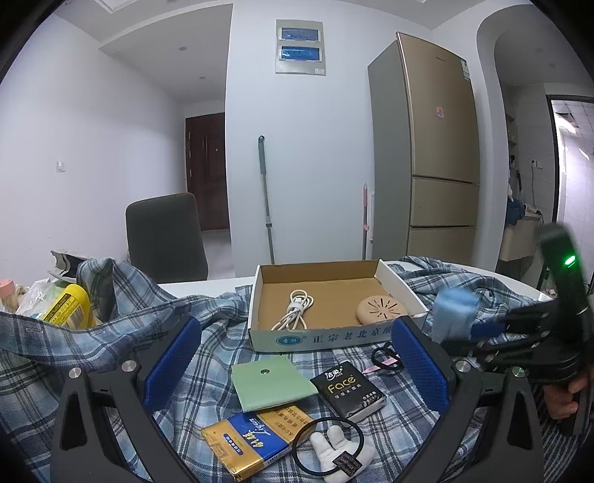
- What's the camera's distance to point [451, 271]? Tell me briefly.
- Estimated at 38.5 centimeters.
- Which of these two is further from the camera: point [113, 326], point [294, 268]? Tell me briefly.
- Farther: point [294, 268]
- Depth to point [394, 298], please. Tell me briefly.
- 34.5 centimeters from the camera.
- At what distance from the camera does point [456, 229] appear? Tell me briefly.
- Somewhere near 104.3 centimeters.
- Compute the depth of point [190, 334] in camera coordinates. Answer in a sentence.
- Point [190, 334] sits about 9.2 centimeters away.
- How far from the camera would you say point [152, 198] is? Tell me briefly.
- About 82.6 centimeters from the camera.
